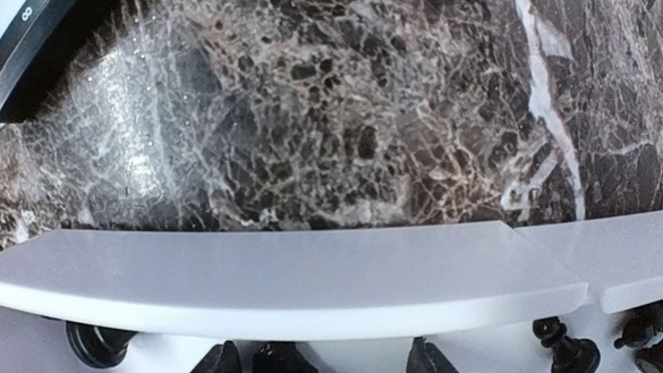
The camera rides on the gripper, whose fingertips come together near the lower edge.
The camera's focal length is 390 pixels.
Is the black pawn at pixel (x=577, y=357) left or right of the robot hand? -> Hmm, right.
